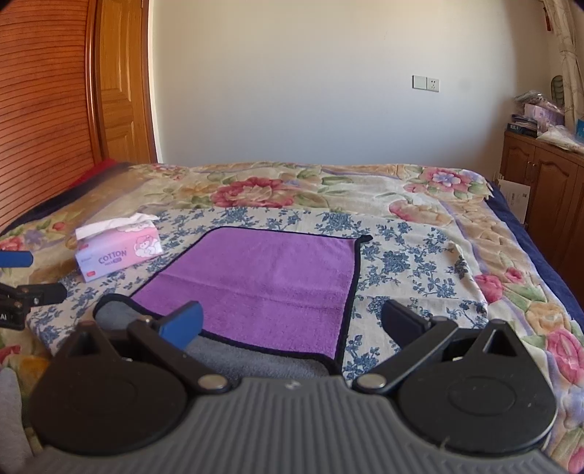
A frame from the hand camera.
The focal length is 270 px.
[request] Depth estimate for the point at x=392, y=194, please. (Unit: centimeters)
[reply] 69.4 cm
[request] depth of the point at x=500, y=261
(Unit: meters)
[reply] 0.400 m
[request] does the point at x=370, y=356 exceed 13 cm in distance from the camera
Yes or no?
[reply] yes
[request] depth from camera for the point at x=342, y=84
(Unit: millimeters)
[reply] 1370 mm
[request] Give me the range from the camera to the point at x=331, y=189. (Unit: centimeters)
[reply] 76.9 cm
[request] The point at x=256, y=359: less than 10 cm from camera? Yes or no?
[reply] no
